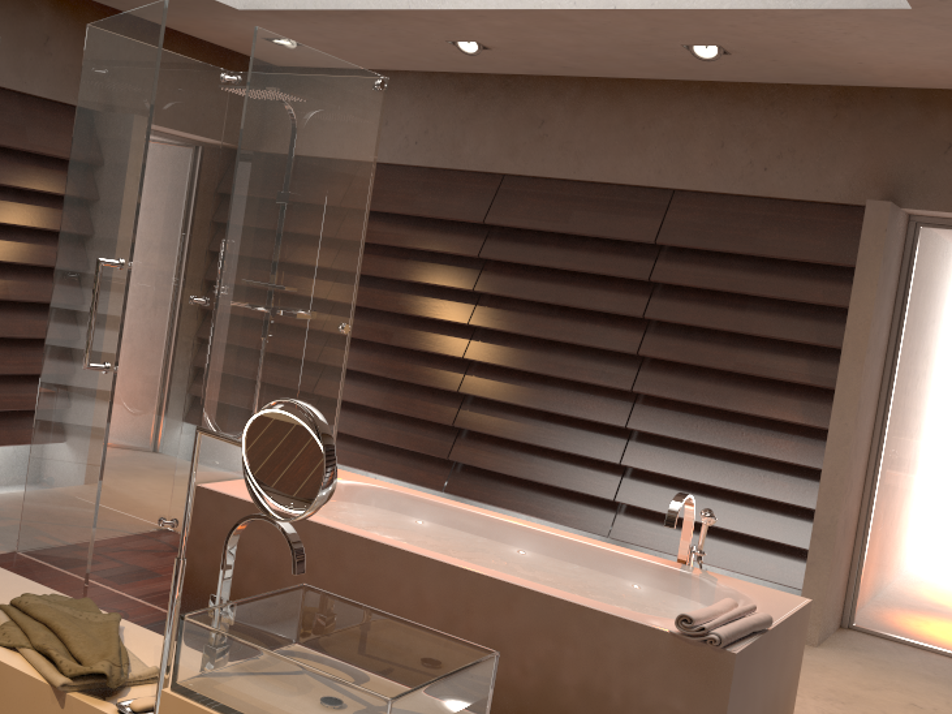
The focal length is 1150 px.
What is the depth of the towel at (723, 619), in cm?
335.0
